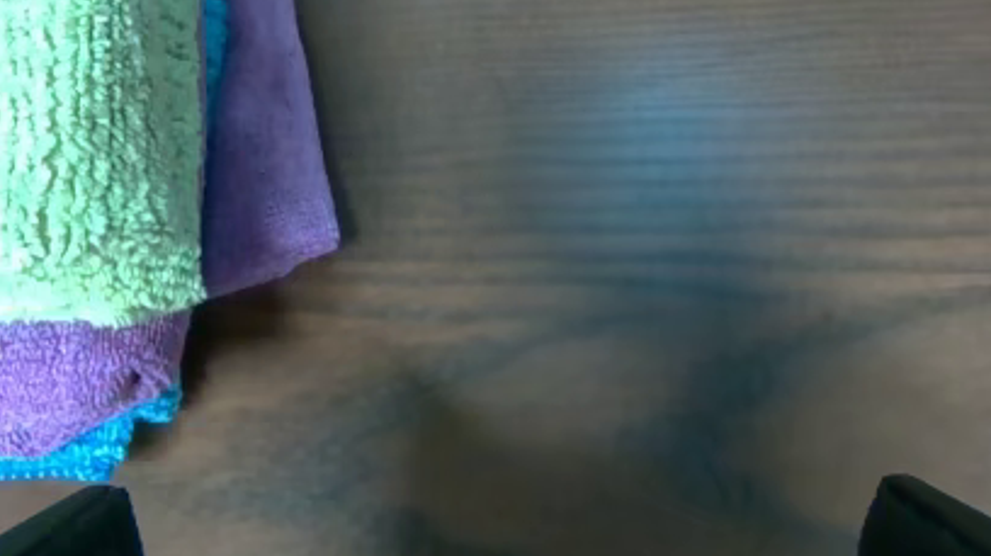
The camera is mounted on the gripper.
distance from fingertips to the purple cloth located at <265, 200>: 0.122 m
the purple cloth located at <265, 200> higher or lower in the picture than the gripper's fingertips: higher
